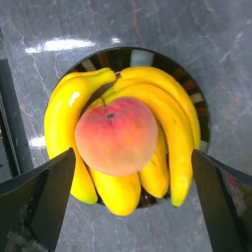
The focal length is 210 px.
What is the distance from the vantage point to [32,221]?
0.294 ft

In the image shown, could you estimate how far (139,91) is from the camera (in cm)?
22.0

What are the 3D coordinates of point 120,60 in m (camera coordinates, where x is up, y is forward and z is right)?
(0.083, 0.258, -0.007)

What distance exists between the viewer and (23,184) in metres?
0.088

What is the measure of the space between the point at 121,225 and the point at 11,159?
0.206m

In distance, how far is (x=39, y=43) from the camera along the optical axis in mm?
281

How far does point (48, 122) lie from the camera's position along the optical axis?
0.219m

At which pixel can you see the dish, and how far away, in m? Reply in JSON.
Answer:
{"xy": [142, 55], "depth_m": 0.253}

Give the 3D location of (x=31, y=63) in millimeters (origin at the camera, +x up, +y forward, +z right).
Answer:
(86, 288, -130)

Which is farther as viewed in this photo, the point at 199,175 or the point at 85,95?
the point at 85,95

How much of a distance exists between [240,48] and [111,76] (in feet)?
0.597

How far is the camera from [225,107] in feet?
0.942

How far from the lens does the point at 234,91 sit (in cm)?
28.2

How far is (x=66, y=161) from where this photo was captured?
0.132 metres

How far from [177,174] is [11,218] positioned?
0.603 ft

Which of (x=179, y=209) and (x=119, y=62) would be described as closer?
(x=119, y=62)

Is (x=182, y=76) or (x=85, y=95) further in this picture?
(x=182, y=76)

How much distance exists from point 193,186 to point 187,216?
0.054m
